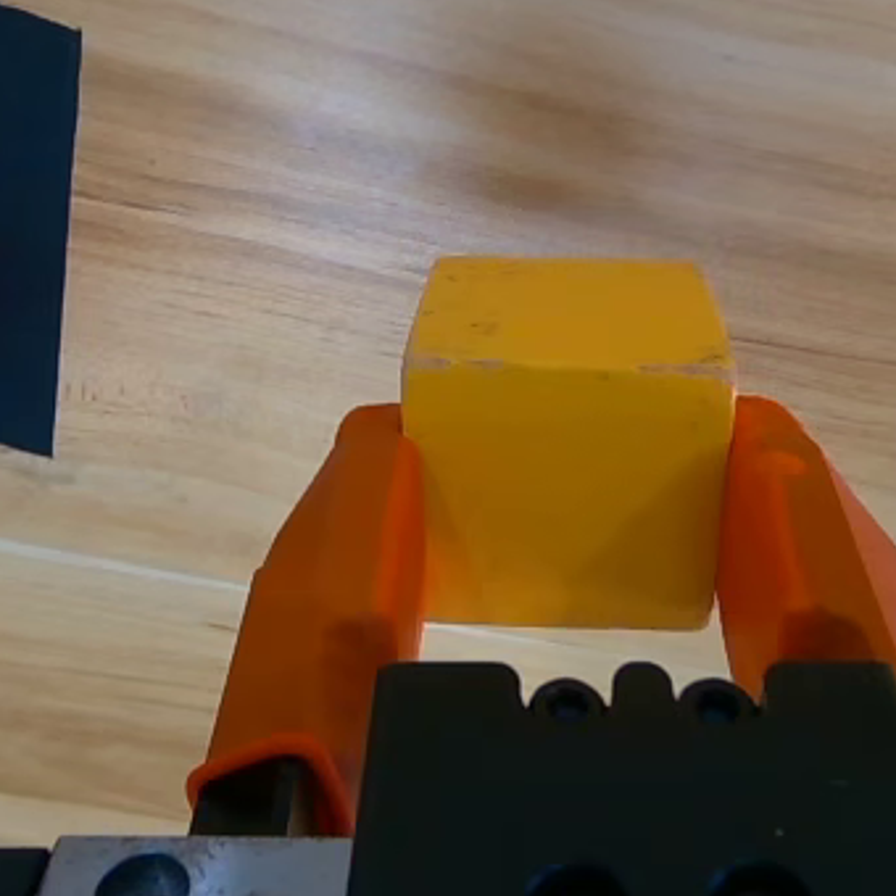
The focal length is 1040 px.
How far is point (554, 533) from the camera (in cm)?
13.4
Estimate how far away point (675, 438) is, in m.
0.13
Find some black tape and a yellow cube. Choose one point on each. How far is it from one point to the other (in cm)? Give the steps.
Black tape: at (1, 56), depth ≈ 20.7 cm
Yellow cube: at (567, 386), depth ≈ 12.5 cm
Difference in the image plane ≈ 12.9 cm
Depth difference = 20.7 − 12.5 = 8.2 cm
Distance = √(difference in the image plane² + depth difference²) = √(12.9² + 8.2²) = 15.3 cm
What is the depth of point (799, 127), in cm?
21.8
